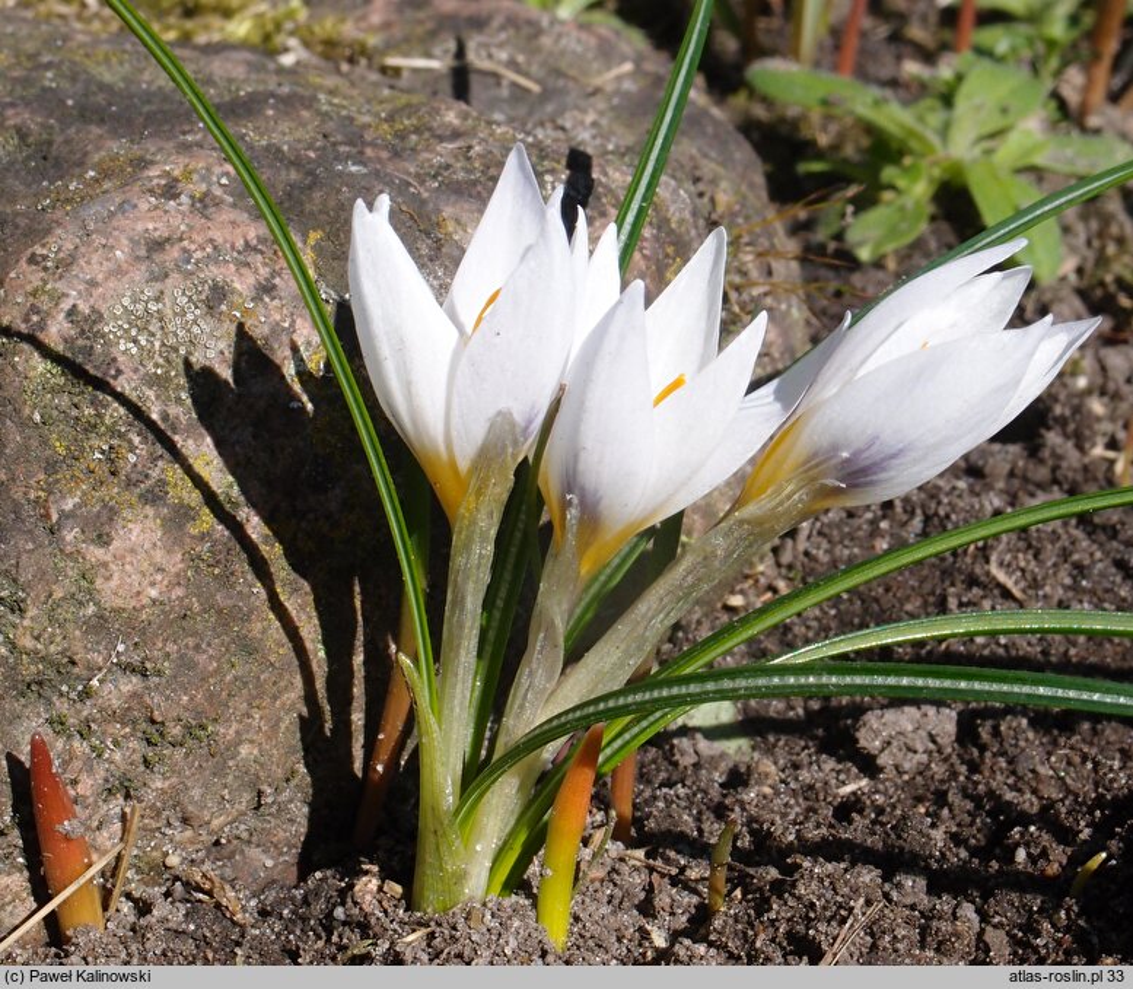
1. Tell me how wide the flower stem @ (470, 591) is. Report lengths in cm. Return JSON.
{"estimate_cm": 0.3}
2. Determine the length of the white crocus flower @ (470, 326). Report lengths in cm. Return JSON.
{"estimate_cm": 3.4}
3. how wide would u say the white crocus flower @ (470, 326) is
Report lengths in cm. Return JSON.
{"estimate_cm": 2.1}
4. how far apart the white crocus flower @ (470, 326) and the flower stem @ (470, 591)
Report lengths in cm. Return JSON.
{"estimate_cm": 2.6}
